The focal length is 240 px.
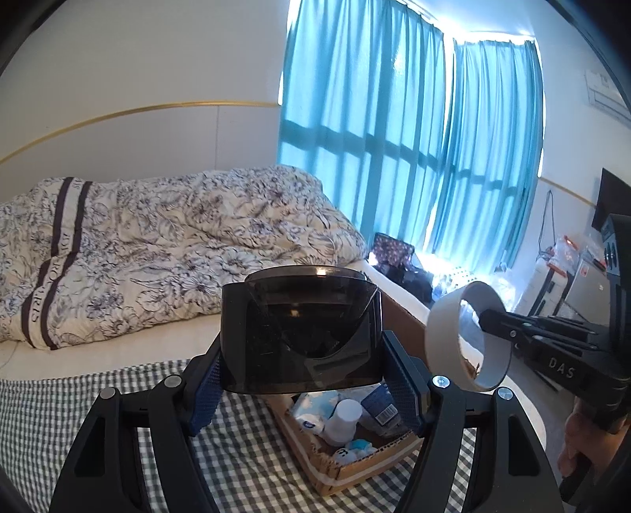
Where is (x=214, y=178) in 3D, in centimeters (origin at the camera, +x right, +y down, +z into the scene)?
(-32.1, -32.4, 77.4)

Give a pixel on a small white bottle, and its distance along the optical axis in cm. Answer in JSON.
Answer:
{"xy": [343, 420], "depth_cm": 24.2}

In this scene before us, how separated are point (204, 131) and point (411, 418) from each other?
1.278 m

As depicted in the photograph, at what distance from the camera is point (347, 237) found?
2.221 ft

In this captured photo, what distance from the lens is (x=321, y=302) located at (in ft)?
0.294

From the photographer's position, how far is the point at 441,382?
0.227 ft

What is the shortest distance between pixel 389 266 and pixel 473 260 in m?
0.876

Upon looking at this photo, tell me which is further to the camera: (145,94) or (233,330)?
(145,94)

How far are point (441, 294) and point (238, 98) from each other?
1815 millimetres

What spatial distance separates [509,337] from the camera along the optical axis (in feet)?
0.466

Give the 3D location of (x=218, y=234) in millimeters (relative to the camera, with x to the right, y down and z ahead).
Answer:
(-250, -105, 663)

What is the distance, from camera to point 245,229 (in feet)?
2.176

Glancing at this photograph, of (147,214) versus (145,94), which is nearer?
(147,214)

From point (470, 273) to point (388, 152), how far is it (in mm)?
1188

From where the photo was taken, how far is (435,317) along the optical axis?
0.138m

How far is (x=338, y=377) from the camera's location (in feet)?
0.291

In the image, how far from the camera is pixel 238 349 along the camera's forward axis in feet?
0.286

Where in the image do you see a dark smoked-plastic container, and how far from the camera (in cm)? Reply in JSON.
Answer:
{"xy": [302, 332], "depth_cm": 8.8}

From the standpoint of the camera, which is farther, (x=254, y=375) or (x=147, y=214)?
(x=147, y=214)
